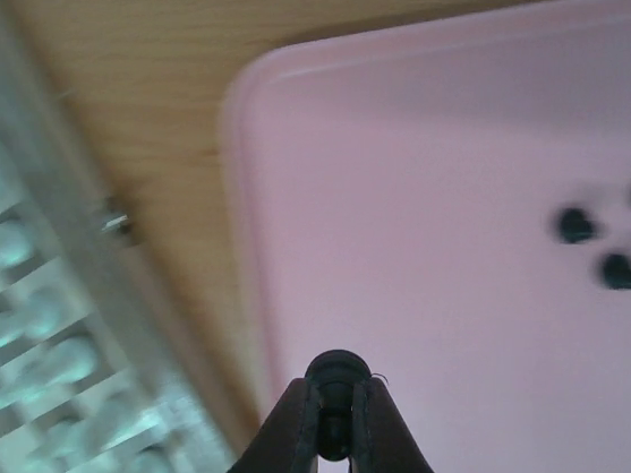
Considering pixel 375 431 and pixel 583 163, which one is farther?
pixel 583 163

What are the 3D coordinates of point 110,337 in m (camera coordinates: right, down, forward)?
(-0.095, 0.047, 0.207)

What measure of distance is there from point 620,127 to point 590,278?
66 millimetres

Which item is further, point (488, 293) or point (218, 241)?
point (218, 241)

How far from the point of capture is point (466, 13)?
7.45 inches

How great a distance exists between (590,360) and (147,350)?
20.2cm

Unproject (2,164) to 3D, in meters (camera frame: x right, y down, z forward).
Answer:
(-0.141, -0.032, 0.205)

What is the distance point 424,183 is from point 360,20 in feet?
0.254

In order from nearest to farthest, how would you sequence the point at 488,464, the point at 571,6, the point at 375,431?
the point at 375,431 → the point at 571,6 → the point at 488,464

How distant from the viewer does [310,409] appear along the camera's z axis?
74 millimetres

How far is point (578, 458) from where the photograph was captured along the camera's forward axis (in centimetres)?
19.9

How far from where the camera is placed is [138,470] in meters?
0.213

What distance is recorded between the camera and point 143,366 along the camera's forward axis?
0.675 ft

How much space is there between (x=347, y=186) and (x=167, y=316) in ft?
0.340

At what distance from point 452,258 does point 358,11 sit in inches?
4.63

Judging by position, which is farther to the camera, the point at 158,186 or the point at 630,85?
the point at 158,186

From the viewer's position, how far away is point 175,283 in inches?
8.88

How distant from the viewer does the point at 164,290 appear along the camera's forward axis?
216 millimetres

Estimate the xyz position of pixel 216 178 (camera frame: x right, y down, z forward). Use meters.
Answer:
(-0.047, -0.028, 0.217)

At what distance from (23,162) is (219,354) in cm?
12.6

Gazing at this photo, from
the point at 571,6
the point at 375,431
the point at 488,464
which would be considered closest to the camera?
the point at 375,431

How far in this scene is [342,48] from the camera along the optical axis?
191 millimetres

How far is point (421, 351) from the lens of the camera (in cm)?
20.6
